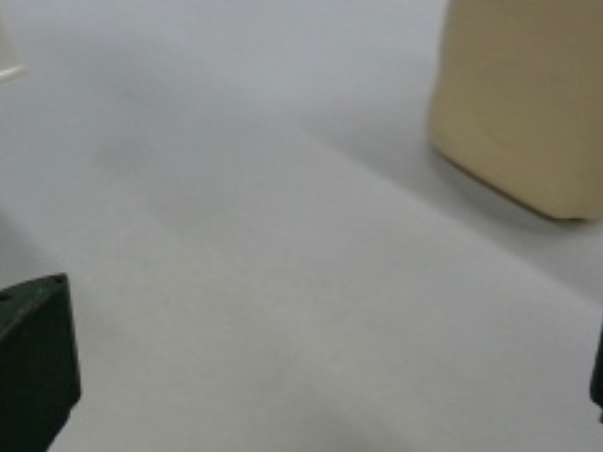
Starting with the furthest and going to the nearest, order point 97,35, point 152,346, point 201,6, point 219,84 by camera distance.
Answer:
point 201,6, point 97,35, point 219,84, point 152,346

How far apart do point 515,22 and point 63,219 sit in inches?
6.80

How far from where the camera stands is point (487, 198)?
8.87 inches

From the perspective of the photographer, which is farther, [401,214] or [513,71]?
[401,214]

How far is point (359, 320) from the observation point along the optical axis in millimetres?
185

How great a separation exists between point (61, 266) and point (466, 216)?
0.498 feet

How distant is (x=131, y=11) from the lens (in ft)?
1.113

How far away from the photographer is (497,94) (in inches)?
7.66

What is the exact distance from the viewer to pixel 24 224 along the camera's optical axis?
215 mm

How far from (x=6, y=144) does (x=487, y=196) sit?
0.208m

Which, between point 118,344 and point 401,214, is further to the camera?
point 401,214

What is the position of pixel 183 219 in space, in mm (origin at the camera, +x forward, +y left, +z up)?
(217, 46, 2)

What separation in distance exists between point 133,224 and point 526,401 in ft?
0.490

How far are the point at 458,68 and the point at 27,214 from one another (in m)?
0.171

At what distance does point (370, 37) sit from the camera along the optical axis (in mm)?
314

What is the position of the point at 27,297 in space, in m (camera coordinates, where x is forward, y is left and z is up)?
(0.081, 0.040, -0.010)

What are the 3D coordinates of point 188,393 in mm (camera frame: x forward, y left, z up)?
(166, 34, -50)

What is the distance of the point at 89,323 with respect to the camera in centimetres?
18.3

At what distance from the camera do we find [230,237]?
0.211m

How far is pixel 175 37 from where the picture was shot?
317 mm

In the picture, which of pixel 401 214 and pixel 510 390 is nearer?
pixel 510 390

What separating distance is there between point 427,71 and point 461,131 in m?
0.085

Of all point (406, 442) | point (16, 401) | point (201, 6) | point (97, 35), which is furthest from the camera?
point (201, 6)
